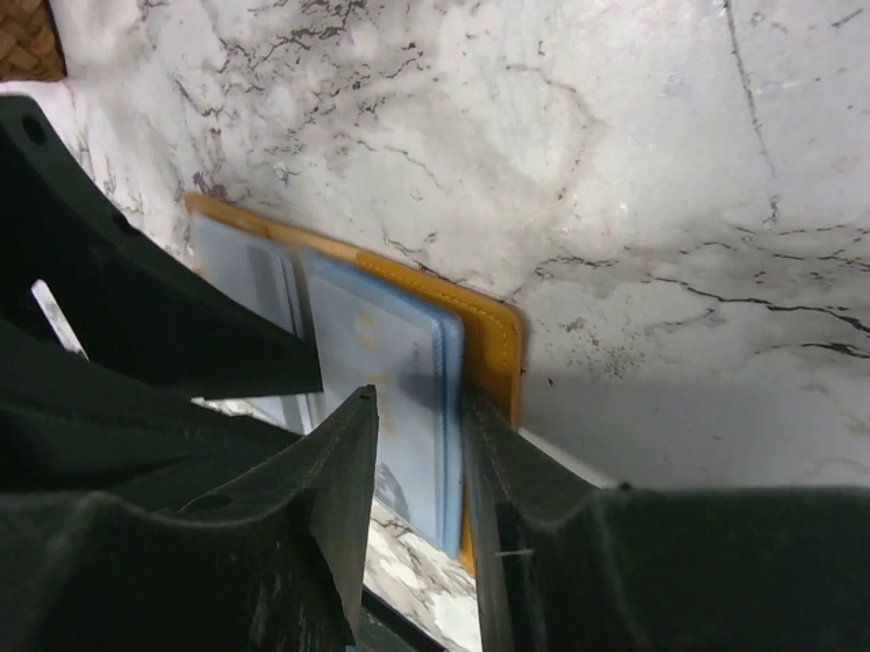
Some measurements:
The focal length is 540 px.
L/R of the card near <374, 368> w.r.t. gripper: Left
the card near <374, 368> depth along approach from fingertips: 1.7 centimeters
